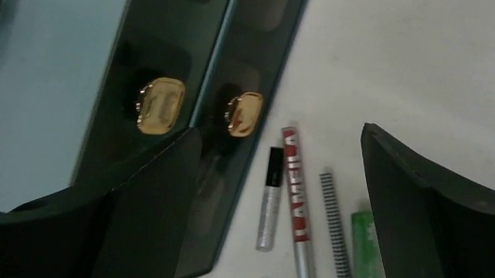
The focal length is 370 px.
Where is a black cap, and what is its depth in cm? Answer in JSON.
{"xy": [276, 158], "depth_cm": 32.5}
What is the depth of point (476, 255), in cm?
5.6
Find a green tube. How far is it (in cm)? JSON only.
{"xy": [368, 272], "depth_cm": 25.3}
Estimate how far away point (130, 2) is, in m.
0.223
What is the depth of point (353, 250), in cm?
26.3
